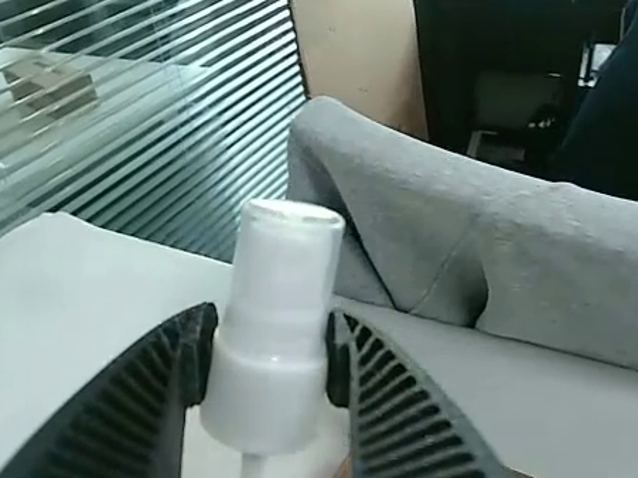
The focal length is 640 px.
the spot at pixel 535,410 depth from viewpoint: 56.2 cm
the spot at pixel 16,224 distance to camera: 93.0 cm
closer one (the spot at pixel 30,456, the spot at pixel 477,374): The spot at pixel 30,456
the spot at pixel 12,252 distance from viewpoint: 83.9 cm
